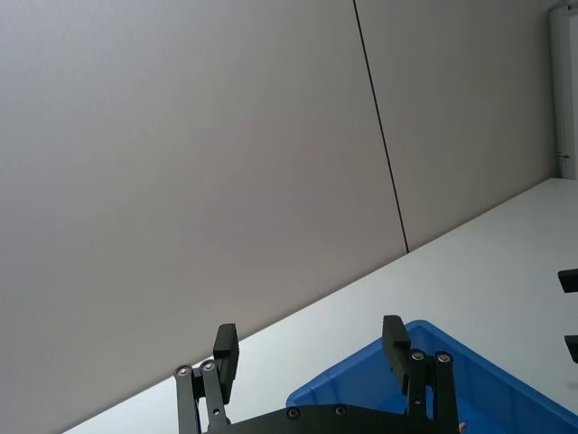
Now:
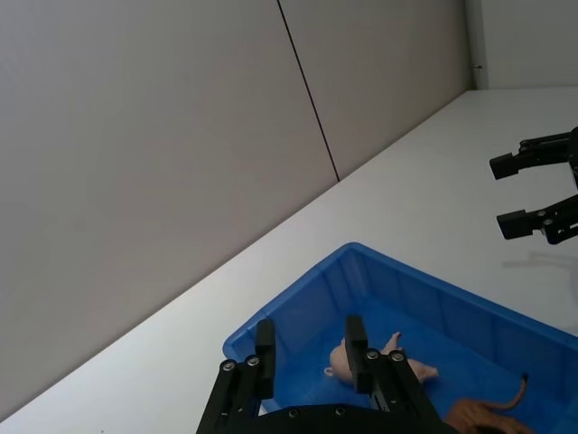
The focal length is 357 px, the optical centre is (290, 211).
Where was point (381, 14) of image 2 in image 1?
[467, 101]
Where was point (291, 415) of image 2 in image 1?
on the gripper
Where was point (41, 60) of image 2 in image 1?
[173, 123]
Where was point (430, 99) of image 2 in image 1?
[510, 182]
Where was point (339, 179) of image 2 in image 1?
[408, 250]
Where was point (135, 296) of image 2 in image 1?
[205, 333]
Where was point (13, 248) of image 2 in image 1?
[119, 273]
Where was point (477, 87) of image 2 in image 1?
[562, 175]
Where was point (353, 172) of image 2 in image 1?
[424, 245]
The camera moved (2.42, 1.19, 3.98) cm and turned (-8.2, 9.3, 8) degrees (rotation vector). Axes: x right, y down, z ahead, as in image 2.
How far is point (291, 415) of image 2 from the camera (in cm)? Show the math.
Same point in image 1: it moves with the camera, so can't triangulate
Depth ≈ 11.7 cm
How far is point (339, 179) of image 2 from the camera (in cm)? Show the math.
Same point in image 1: (408, 250)
Lens distortion: small
Without the rotation = (408, 250) rotated by (8.2, -9.3, -8) degrees = (347, 186)
Shift in x = 347 − 339 = 8 px, too small to triangulate
Depth ≈ 69.0 cm
